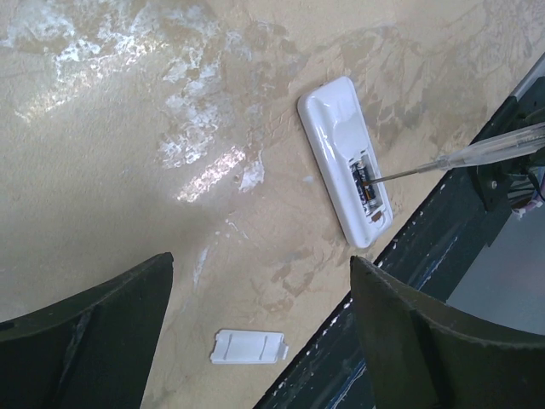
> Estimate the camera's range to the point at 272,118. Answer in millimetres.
228
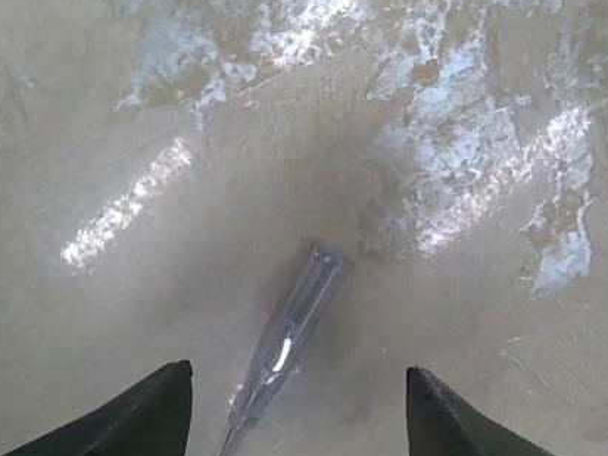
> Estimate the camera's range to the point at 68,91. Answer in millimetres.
177
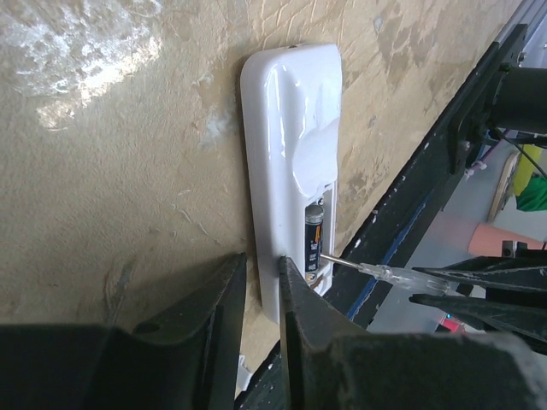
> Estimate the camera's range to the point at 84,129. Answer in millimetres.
86
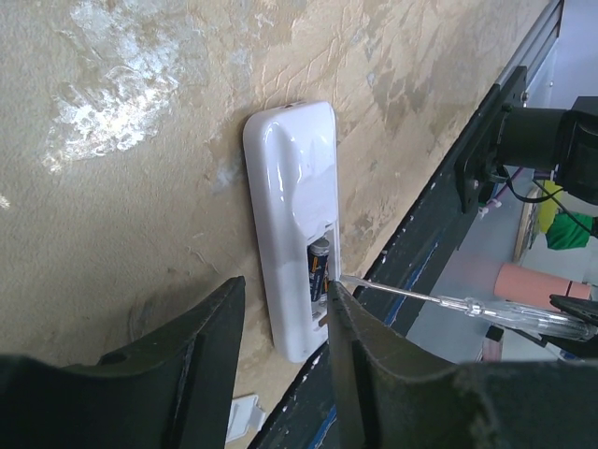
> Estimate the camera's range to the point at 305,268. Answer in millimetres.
170
